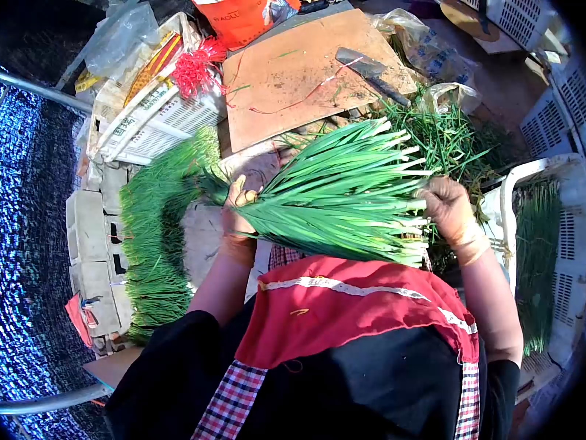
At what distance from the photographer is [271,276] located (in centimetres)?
23.1

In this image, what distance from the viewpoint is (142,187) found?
1001mm

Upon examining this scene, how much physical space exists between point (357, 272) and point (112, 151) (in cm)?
103.5

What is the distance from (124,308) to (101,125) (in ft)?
3.23

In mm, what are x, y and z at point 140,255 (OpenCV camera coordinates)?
(-821, 200, 1010)

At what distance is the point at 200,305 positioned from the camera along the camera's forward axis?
1.076 feet

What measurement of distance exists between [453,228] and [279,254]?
28.6 cm

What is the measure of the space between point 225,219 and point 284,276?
0.678 ft

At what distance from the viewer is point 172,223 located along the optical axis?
3.272 feet

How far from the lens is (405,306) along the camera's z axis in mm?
149

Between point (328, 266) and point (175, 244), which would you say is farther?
point (175, 244)

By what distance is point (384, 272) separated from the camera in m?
0.21

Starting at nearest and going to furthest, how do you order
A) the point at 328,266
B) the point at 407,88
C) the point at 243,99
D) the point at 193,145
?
the point at 328,266, the point at 407,88, the point at 243,99, the point at 193,145

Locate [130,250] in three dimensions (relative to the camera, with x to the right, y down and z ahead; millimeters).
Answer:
(-918, 182, 1033)

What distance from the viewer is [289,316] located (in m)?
0.17

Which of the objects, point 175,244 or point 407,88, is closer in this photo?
point 407,88

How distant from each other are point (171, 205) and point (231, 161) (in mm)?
359

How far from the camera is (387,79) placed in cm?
46.8

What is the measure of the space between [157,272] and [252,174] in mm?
686

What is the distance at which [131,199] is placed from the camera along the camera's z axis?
1.03 meters

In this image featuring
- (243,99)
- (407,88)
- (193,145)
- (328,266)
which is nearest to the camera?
(328,266)

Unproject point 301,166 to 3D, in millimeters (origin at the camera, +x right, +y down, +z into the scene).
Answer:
(13, -84, 347)
